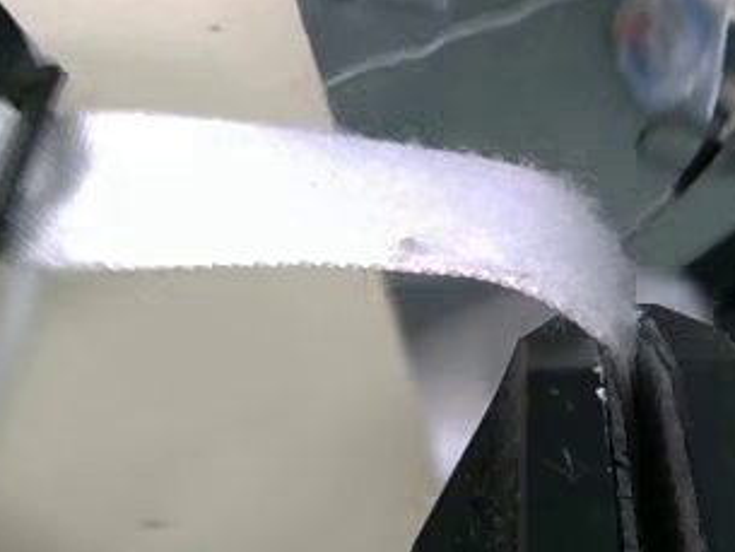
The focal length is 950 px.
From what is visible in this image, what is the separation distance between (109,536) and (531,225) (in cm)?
9.0

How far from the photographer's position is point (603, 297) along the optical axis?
86 millimetres

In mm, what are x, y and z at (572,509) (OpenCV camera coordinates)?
(14, 16, 64)

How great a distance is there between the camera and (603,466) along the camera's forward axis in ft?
0.219

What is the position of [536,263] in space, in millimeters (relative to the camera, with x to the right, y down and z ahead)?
(16, -1, 86)

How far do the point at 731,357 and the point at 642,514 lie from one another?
15 mm

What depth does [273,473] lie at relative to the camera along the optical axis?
162 millimetres

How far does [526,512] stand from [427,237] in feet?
0.110

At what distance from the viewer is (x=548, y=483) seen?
0.066 meters

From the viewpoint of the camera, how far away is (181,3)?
23.1cm

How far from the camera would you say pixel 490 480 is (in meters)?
0.070

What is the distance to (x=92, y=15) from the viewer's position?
0.217 m

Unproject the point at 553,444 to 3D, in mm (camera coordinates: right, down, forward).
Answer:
(14, 12, 69)

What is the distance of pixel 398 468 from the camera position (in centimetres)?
17.1

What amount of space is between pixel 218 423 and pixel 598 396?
100 millimetres

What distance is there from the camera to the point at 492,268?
0.087m
